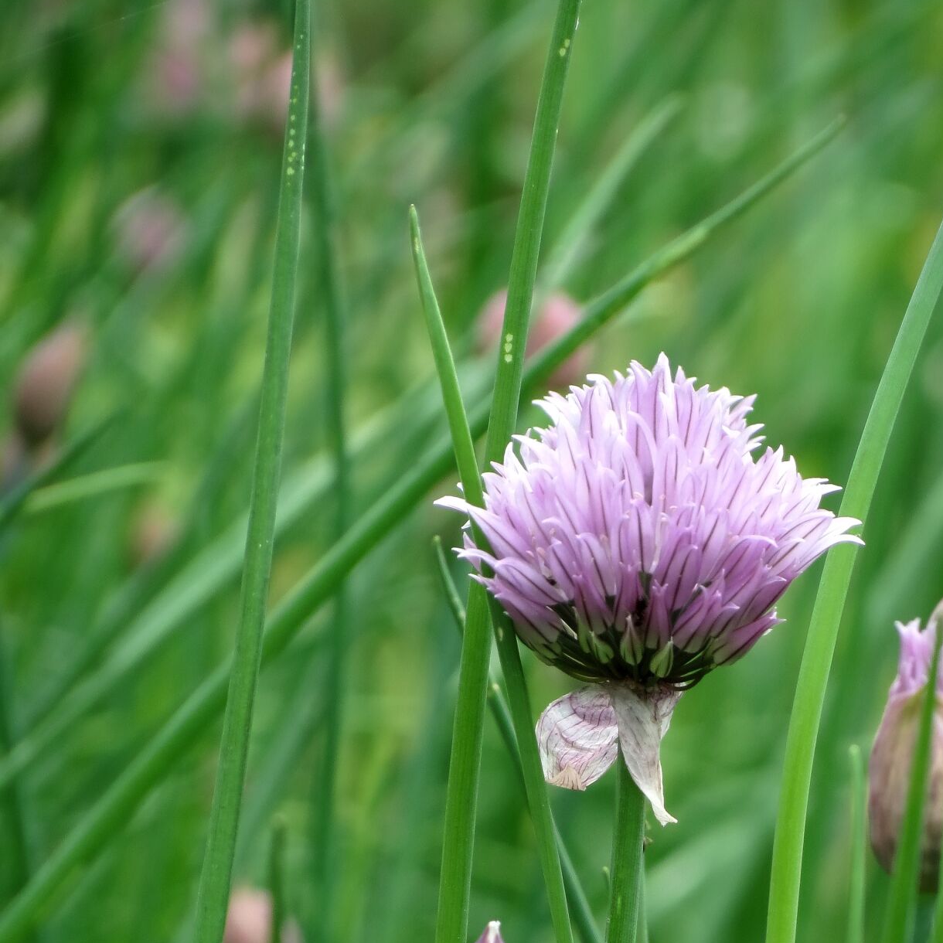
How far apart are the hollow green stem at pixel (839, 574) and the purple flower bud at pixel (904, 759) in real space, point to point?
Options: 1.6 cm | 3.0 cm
1.6 cm
